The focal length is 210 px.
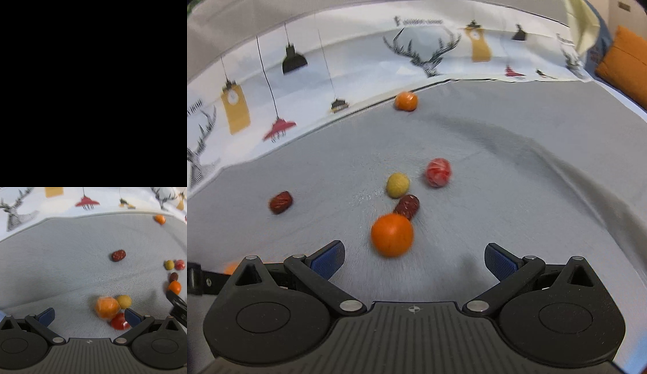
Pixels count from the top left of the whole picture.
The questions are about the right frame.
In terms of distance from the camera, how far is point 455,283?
159 millimetres

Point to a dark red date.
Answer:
(407, 206)

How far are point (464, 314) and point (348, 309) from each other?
34 mm

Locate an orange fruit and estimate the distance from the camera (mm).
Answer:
[392, 235], 170 mm

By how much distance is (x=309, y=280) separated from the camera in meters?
0.068

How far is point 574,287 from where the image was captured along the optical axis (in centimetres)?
5.5

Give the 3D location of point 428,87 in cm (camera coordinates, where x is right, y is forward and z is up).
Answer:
(2.6, 39.8, 21.3)

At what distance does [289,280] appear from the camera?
0.248 feet

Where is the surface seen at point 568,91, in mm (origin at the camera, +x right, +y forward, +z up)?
(412, 425, 274)

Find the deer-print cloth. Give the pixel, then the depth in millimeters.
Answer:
(359, 63), 394 millimeters

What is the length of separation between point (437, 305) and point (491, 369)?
1.09 inches

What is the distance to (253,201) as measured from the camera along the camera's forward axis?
239 millimetres

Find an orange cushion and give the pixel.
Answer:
(624, 63)

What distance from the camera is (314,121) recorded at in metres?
0.361

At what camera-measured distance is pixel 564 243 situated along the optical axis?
16.7 centimetres

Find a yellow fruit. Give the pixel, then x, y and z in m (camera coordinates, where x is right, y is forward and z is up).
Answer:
[397,185], at (-0.018, 0.226, 0.008)

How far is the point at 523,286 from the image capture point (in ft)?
0.216

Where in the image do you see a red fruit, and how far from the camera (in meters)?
[438, 173], 0.225 meters

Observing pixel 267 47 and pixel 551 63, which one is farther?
pixel 551 63

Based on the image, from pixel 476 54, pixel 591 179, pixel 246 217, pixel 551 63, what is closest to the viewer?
pixel 591 179

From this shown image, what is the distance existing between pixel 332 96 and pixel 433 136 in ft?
0.839

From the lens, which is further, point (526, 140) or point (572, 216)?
point (526, 140)

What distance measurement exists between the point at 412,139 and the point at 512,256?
9.01 inches
